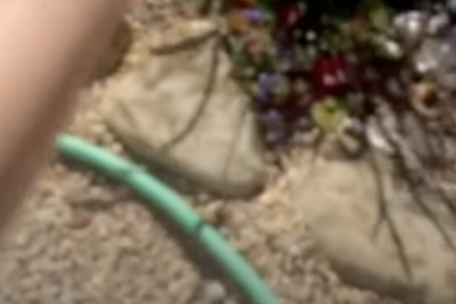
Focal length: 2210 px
### Could you estimate how far pixel (398, 105) is from the camera? Round it. Tell me briefly.
That's 3.1 m.

### Where along the depth axis is the large rock located at (190, 118), counting from the camera? Round it. Tell me briefly.
3.1 m from the camera.

### Estimate depth: pixel (161, 11). Round it. Tell me briefly.
About 3.2 m.

### Estimate the distance between the camera and pixel (344, 154). Round it. Tell me briefly.
About 3.0 m.

### Is pixel (350, 111) nearer than 4 m to the camera or not? True or false?
true

